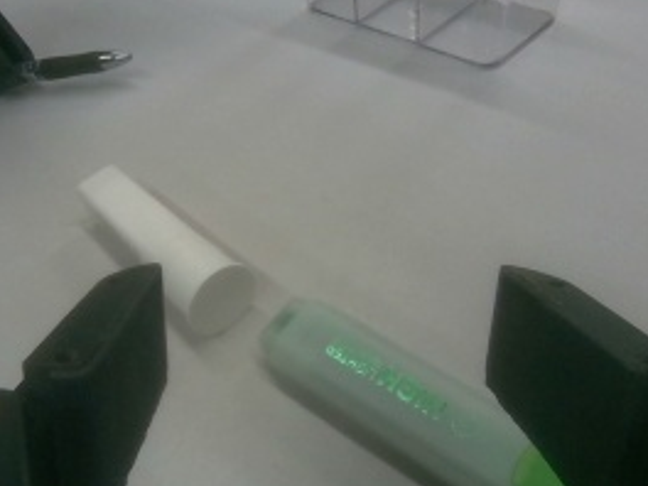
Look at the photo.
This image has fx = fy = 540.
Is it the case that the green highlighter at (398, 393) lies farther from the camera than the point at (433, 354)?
No.
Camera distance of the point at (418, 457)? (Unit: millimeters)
About 141 millimeters.
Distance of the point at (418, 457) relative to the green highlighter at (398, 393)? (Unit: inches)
About 0.7 inches.
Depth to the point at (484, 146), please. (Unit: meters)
About 0.229 meters.
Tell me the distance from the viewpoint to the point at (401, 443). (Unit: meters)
About 0.143 meters.
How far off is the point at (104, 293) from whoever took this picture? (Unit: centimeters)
About 8.5 centimeters.
